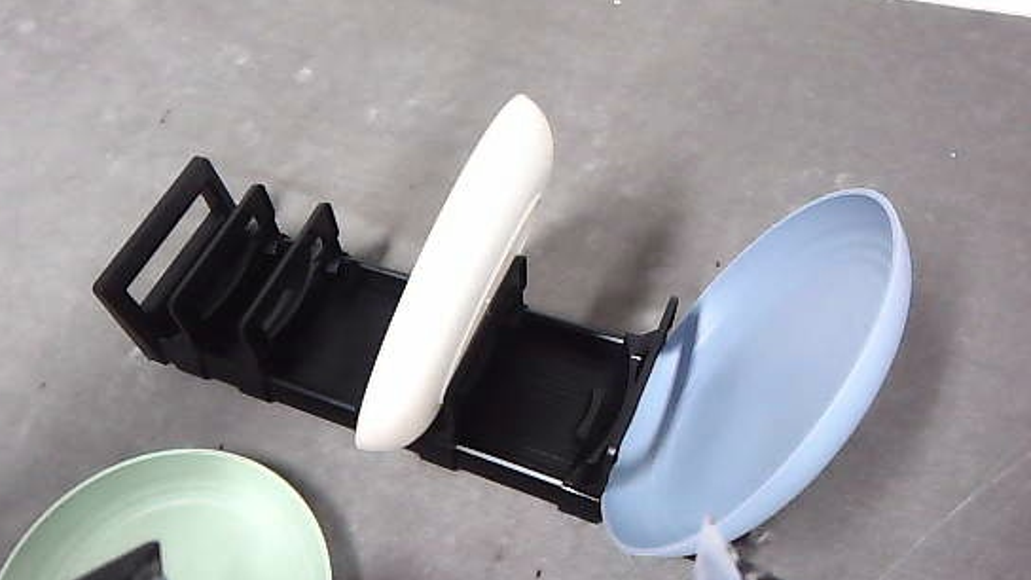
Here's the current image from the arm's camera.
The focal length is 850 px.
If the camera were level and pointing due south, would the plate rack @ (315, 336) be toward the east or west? East.
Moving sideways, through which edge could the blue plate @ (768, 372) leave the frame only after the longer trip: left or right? Left.
